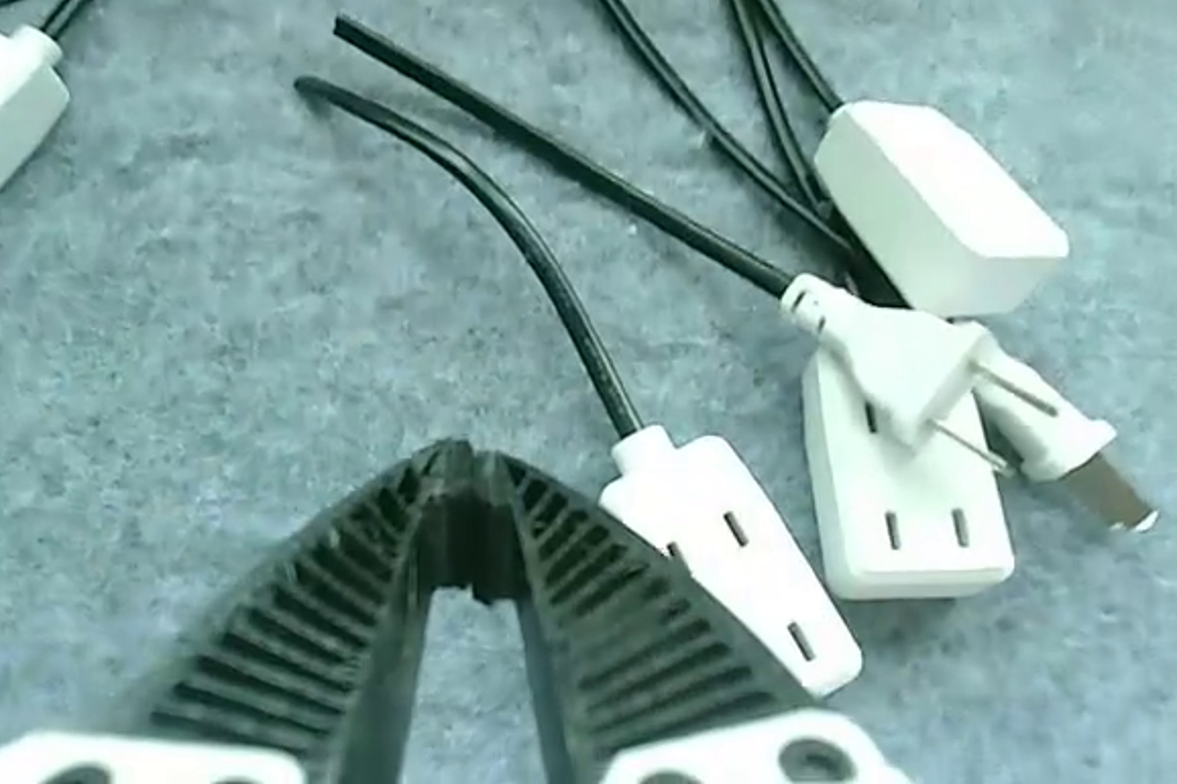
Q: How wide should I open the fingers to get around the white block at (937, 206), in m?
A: 0.035 m
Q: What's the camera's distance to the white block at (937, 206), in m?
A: 0.182 m
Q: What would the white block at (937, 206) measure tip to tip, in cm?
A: 5.6 cm
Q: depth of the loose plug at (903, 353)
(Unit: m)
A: 0.171 m
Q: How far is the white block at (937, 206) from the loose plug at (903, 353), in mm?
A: 32 mm
